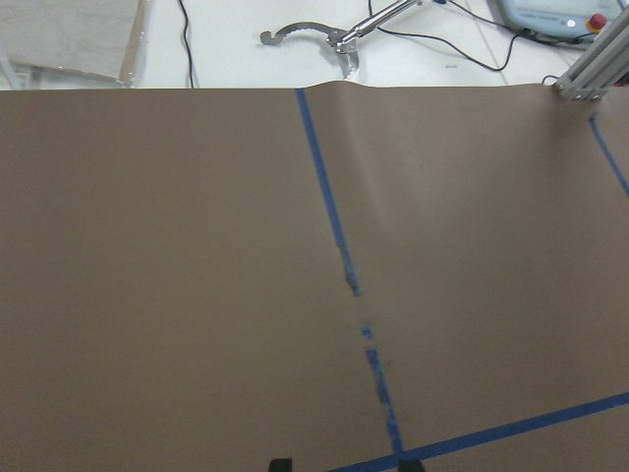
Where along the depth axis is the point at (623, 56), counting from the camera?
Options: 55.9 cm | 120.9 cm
55.9 cm
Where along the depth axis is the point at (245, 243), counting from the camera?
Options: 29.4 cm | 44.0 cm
44.0 cm
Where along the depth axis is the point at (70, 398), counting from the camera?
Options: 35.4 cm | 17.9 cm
35.4 cm
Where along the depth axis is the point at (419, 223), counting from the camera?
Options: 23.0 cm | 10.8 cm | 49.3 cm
49.3 cm
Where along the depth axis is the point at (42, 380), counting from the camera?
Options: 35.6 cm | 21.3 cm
35.6 cm
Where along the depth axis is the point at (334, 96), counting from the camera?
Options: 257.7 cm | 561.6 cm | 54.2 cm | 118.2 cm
54.2 cm
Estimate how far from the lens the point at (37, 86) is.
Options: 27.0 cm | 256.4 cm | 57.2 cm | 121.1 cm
57.2 cm
